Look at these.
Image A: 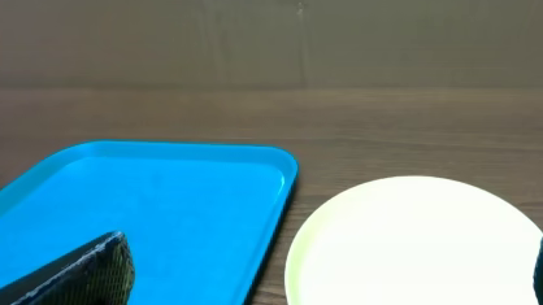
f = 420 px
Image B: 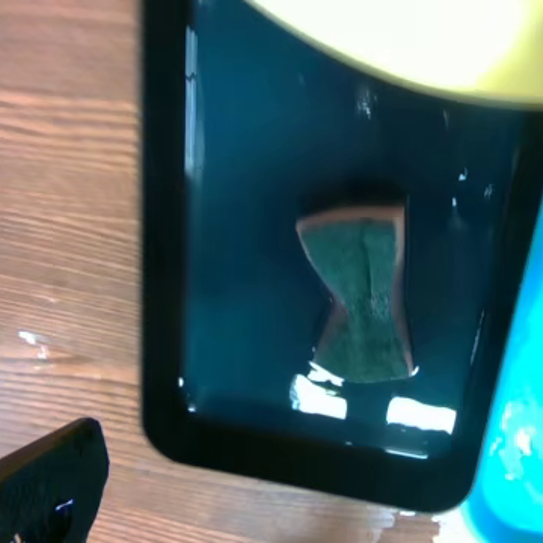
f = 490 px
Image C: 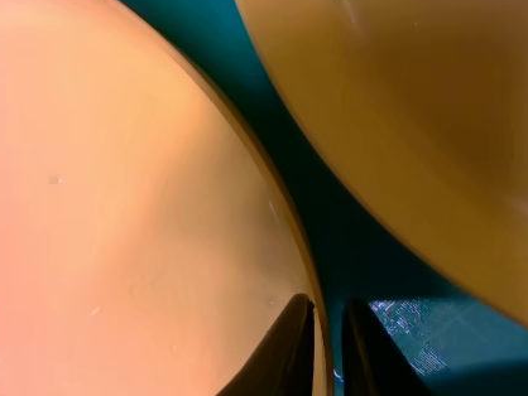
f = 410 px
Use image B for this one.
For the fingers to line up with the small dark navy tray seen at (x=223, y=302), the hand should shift 0.07 meters left.
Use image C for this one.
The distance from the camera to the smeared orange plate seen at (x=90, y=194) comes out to 0.11 meters.
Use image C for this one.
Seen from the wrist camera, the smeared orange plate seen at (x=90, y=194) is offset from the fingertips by 0.07 meters left.
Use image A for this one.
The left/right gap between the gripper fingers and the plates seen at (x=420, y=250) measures 0.07 meters right.
